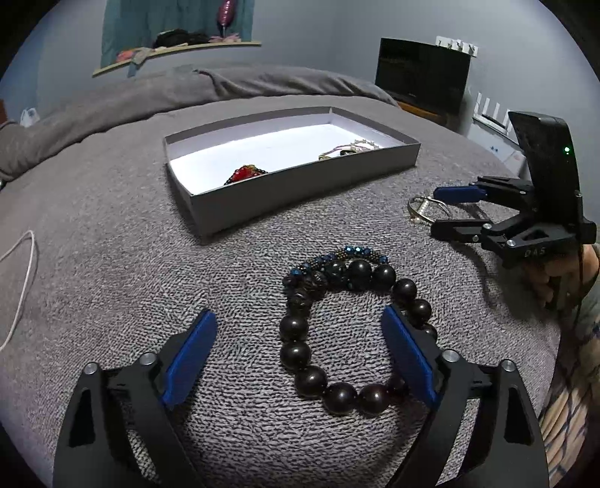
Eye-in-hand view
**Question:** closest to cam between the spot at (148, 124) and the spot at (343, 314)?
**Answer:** spot at (343, 314)

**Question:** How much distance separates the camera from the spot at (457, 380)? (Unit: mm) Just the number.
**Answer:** 52

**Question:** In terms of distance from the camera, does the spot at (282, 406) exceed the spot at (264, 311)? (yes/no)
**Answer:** No.

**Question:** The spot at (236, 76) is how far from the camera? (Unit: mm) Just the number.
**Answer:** 573

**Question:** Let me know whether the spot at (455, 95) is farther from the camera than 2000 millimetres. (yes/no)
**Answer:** No.

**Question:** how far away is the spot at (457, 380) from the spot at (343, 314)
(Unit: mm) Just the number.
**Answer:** 74

